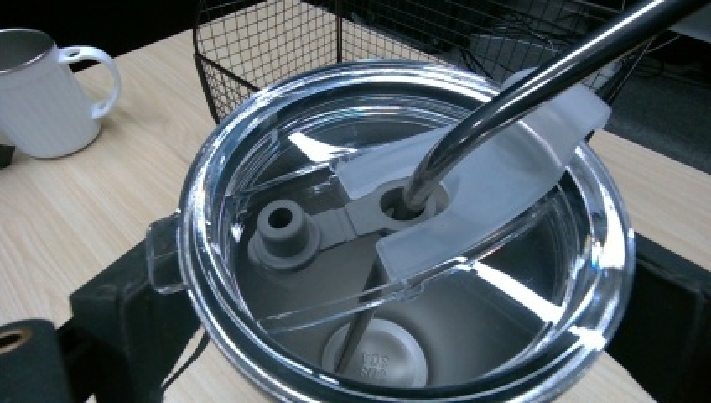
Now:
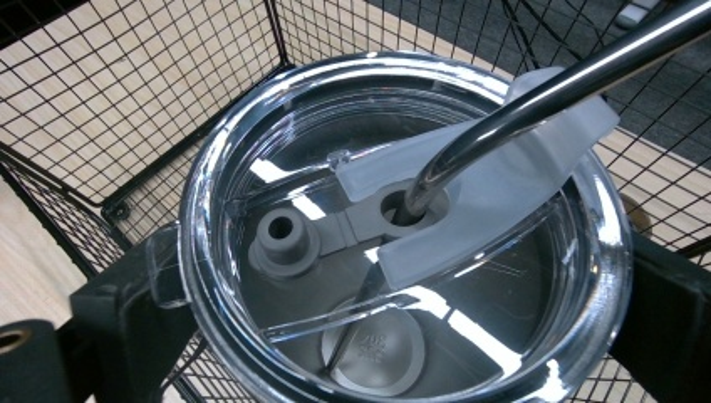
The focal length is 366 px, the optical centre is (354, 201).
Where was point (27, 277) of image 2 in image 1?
[174, 163]
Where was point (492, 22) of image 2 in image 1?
hidden
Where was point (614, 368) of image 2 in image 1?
hidden
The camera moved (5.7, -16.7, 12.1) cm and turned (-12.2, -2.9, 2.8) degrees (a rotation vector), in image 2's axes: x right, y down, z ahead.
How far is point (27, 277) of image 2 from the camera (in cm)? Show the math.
Same point in image 1: (174, 163)
Lens distortion: small
With the camera's turn undone = (174, 163) rotated by (12.2, 2.9, -2.8) degrees = (186, 92)
Parallax in y = 92 − 277 = -185 px
Pixels from centre = 92 − 201 = -109 px
Depth = (focal length × move down − pixels from centre × move ahead) / parallax = (366 × (-16.7) − (-109) × 12.1) / (-185) = (-6112.2 − (-1318.9)) / (-185) = -4793.3 / (-185) = 25.9 cm
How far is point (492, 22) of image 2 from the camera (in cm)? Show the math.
Same point in image 1: hidden, so can't triangulate
Depth ≈ 123.5 cm
